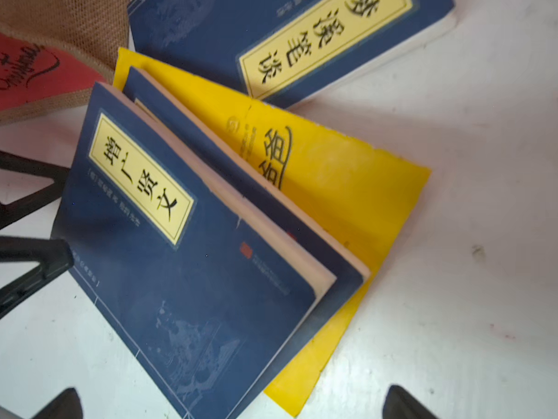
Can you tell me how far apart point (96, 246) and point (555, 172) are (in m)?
0.262

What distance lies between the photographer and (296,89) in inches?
7.60

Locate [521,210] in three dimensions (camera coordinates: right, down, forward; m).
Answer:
(0.112, 0.001, 0.164)

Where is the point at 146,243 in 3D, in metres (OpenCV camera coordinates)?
(-0.086, 0.020, 0.187)

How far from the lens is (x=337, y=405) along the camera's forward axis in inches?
7.22

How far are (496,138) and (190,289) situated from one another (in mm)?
174

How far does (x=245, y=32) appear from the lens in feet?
0.674

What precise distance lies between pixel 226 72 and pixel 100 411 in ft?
0.916

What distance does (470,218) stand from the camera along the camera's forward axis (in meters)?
0.170

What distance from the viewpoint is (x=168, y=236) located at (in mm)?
180

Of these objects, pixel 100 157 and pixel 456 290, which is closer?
pixel 456 290

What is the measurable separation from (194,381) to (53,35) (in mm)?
233

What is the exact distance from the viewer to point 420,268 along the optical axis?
175mm

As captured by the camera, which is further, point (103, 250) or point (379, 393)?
point (103, 250)

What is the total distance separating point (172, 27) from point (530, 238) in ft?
0.816

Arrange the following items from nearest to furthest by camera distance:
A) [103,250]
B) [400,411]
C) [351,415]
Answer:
[400,411], [351,415], [103,250]

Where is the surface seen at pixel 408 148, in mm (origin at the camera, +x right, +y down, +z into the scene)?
(67, -30, 181)

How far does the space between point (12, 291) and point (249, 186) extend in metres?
0.139

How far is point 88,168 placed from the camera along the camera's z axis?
0.203 metres

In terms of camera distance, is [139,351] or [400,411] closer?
[400,411]

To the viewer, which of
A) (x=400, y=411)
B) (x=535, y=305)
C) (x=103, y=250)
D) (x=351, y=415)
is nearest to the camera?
(x=400, y=411)

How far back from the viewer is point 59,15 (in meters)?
0.202

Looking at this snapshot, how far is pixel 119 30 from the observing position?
24.1 cm
